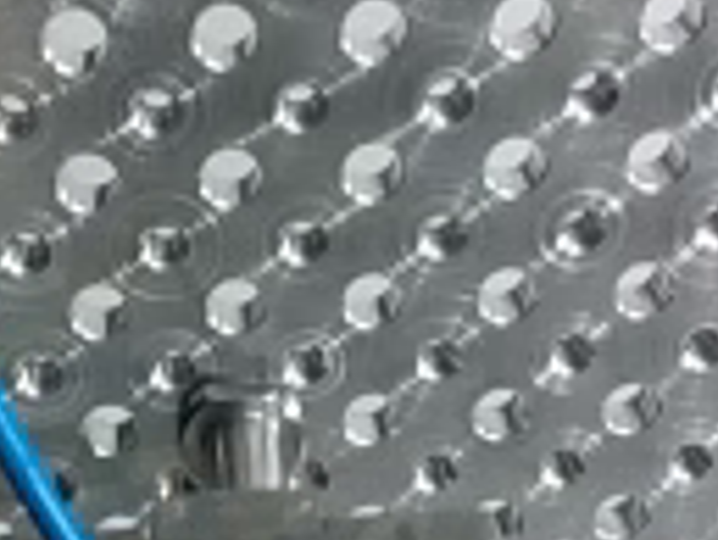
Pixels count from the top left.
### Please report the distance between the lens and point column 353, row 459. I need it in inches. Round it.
10

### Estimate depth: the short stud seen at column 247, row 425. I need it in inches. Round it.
10

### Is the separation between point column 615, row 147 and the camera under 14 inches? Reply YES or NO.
YES

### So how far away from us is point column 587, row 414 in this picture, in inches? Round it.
10

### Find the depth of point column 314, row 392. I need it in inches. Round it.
10

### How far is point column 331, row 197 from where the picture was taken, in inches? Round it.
9

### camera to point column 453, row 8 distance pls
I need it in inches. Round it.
9

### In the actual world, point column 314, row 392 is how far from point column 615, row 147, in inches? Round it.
2

